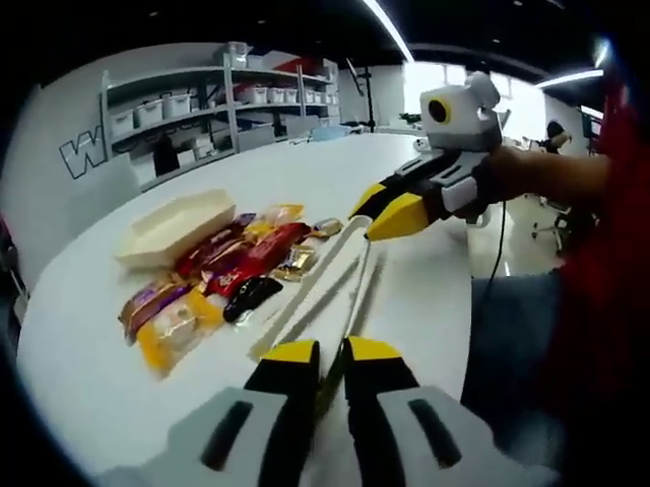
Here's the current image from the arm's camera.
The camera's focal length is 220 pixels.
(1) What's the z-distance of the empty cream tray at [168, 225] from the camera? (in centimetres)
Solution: That's 29.5 centimetres.
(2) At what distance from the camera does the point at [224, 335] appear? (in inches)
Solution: The depth is 5.2 inches.
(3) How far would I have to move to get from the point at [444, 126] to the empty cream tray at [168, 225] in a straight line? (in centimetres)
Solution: They're about 42.0 centimetres apart.
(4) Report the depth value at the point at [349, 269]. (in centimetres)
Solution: The camera is 18.5 centimetres from the point at [349, 269].
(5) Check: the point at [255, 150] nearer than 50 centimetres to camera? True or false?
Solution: False.
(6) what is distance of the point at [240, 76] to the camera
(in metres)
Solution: The depth is 2.079 metres.
